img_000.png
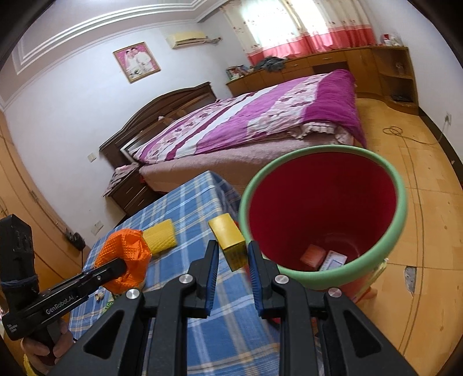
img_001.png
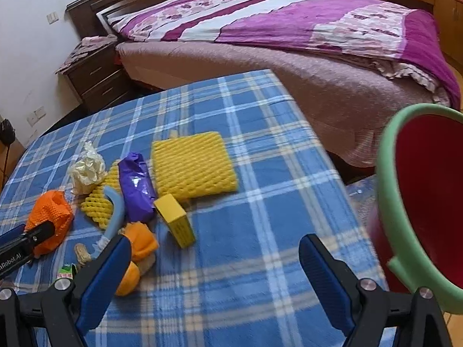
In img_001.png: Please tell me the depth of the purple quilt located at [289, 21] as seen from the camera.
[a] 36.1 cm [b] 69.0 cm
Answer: b
